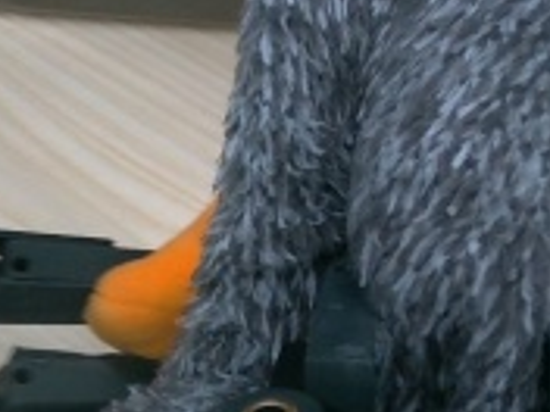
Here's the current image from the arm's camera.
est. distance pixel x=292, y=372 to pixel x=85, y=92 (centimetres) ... 22.9
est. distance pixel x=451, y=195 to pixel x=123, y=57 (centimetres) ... 24.5
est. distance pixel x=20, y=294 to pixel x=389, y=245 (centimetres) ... 8.7
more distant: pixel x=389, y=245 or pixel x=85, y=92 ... pixel x=85, y=92
